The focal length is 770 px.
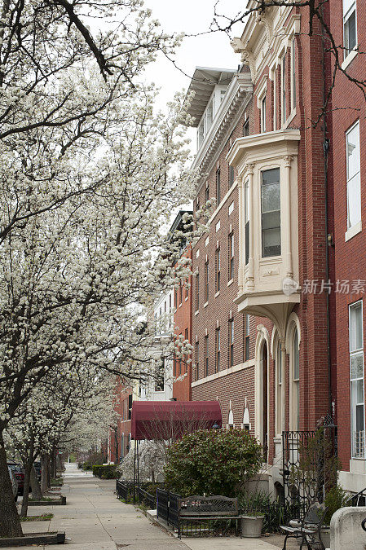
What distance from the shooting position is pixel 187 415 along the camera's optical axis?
95.2 feet

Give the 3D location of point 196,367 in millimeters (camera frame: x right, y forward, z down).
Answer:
(624, 36716, 4447)

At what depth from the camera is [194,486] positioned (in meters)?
18.2

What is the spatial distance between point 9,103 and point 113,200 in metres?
2.62

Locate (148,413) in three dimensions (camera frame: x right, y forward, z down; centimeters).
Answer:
(-134, 2996, 541)

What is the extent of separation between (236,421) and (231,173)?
9.48 meters

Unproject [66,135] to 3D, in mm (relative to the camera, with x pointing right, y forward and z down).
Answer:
(-1944, 12884, -2325)

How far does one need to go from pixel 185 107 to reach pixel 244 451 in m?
8.69

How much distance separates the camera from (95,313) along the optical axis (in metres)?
12.7

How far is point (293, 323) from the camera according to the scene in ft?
64.7

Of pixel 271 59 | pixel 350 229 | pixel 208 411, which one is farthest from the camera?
pixel 208 411

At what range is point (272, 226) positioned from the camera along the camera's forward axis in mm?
19661

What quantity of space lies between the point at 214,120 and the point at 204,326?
9296mm

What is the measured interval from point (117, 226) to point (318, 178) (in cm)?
759

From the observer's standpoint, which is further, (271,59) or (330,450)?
(271,59)

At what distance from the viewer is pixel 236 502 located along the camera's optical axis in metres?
16.8

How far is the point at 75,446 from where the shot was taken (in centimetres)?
7667

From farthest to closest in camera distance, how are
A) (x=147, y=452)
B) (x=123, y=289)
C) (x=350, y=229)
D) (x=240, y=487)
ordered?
(x=147, y=452), (x=240, y=487), (x=350, y=229), (x=123, y=289)

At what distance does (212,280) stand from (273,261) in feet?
42.9

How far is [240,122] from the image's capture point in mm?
28024

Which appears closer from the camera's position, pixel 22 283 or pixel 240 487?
pixel 22 283

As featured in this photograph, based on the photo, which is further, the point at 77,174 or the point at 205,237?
the point at 205,237

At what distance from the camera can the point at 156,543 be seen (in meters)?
16.1
